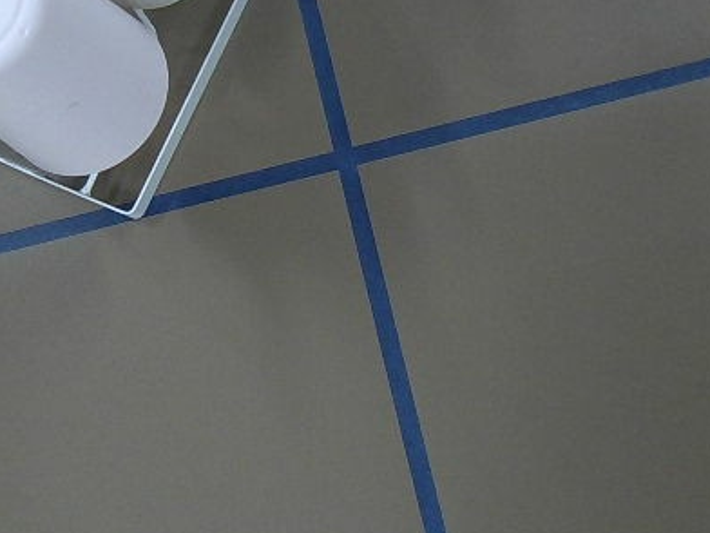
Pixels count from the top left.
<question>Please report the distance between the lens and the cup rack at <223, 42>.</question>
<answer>44.0 centimeters</answer>
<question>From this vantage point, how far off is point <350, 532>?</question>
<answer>41.2 centimeters</answer>
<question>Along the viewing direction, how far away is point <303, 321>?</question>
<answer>42.5 centimeters</answer>
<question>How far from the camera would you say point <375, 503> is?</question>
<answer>41.3 centimeters</answer>
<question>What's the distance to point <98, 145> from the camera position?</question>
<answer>33.5 centimeters</answer>
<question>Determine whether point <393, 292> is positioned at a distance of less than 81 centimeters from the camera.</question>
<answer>yes</answer>
